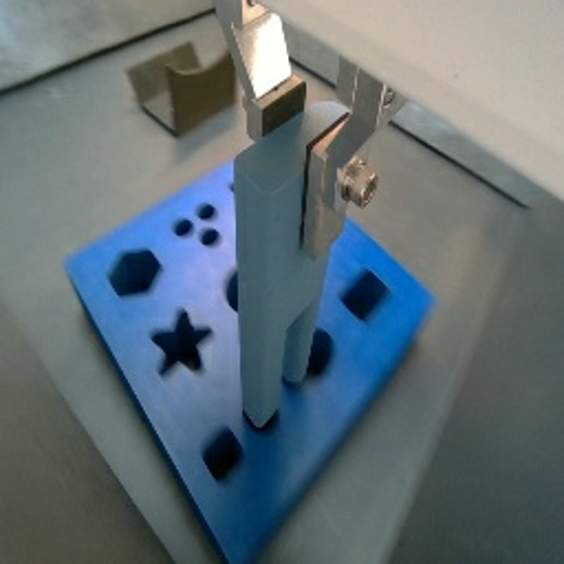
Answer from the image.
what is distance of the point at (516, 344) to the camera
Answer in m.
That's 0.273 metres.
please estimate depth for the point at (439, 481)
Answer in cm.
24.7 centimetres or so.
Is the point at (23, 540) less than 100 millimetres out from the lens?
no
